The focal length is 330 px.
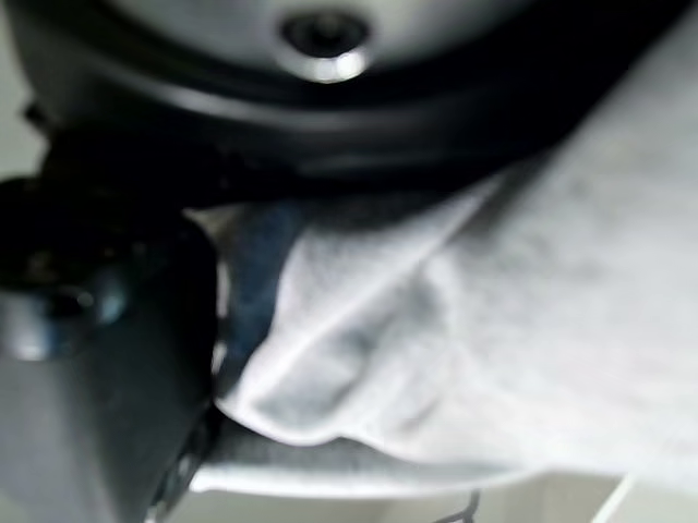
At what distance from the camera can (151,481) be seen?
0.210 ft

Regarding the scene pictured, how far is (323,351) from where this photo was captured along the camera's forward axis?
7.2 cm

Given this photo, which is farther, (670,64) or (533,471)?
(533,471)

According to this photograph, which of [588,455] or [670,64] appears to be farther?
[588,455]

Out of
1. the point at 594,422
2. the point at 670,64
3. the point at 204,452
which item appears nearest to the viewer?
the point at 670,64

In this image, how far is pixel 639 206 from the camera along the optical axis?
0.160 feet

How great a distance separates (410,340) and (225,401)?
45 millimetres

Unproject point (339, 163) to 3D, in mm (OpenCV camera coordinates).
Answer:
(-2, -20, 60)

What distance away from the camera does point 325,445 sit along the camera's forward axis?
8.9 cm

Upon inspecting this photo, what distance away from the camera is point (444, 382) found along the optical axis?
70 mm

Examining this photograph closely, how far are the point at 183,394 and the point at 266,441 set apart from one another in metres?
0.034

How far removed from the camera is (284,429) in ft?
0.249

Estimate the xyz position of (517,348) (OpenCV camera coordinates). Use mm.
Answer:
(32, 14, 62)

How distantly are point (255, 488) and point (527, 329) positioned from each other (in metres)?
0.081

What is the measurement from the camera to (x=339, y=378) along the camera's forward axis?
0.073 metres

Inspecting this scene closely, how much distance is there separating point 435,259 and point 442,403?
32 mm

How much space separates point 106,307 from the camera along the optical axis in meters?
0.045

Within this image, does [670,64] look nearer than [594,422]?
Yes

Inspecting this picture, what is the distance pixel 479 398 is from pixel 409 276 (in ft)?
0.097

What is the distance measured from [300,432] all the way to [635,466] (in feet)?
0.218

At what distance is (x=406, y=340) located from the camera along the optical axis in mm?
68

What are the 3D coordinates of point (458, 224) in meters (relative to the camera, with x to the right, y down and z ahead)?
(0.020, -0.009, 0.061)

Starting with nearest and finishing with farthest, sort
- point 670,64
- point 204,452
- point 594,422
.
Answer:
1. point 670,64
2. point 594,422
3. point 204,452
